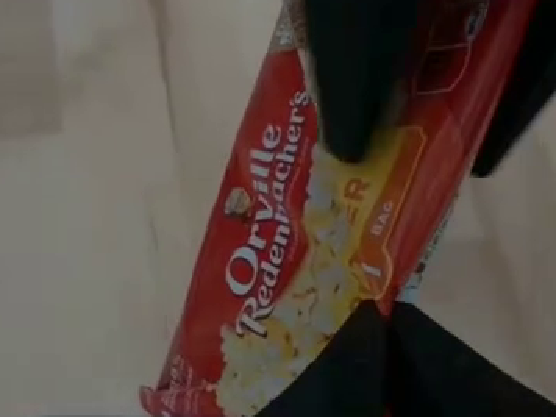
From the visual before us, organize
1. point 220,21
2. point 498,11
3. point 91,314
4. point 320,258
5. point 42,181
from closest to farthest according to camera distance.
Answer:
point 498,11, point 320,258, point 91,314, point 42,181, point 220,21

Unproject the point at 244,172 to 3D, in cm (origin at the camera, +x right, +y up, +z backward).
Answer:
(-0.8, 0.9, -13.5)

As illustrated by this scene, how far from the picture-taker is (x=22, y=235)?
21.6 centimetres

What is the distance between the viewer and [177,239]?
0.717ft

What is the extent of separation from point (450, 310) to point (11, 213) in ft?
0.613

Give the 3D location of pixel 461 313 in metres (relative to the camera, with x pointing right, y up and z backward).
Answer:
(0.080, -0.046, -0.211)

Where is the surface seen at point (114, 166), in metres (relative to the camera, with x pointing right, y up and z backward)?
(-0.069, 0.018, -0.231)

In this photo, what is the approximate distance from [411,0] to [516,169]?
0.182 meters

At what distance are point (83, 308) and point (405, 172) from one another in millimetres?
154

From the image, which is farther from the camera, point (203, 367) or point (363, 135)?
point (203, 367)

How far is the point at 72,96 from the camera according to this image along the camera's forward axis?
0.243 m

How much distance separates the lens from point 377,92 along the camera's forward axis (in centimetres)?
9.6

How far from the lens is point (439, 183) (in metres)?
0.095

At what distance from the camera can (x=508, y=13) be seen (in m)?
0.092

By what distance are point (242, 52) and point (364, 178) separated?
6.75 inches

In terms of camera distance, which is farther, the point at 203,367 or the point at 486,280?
the point at 486,280

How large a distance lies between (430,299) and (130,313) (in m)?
0.124

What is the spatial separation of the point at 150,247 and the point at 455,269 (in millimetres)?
132

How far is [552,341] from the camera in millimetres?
208

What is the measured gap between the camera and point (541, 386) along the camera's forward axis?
0.655 feet

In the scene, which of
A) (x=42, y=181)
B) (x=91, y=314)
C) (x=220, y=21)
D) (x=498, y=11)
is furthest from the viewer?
(x=220, y=21)

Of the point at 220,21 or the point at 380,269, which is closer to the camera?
the point at 380,269

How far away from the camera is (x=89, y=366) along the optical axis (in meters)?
0.196
